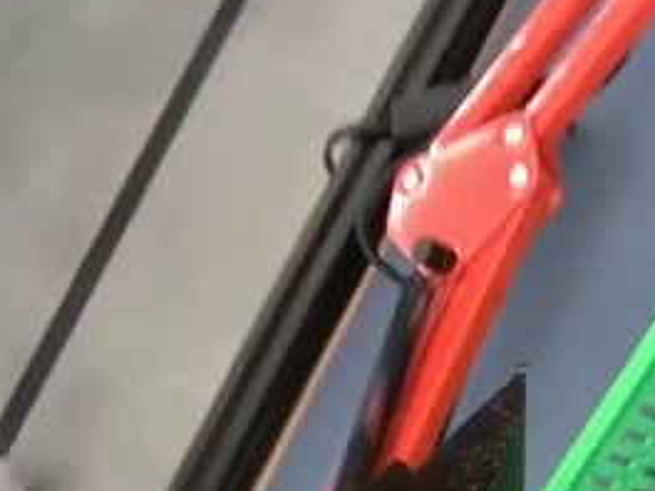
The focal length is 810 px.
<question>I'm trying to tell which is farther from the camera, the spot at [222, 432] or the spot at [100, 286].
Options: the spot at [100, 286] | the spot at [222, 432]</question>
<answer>the spot at [100, 286]</answer>
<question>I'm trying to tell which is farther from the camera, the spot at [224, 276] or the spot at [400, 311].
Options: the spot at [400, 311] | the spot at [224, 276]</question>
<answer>the spot at [224, 276]</answer>
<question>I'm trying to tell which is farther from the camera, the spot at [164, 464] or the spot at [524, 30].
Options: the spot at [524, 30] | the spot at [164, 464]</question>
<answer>the spot at [164, 464]</answer>
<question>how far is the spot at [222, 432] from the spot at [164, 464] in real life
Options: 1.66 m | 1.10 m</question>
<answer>1.10 m</answer>
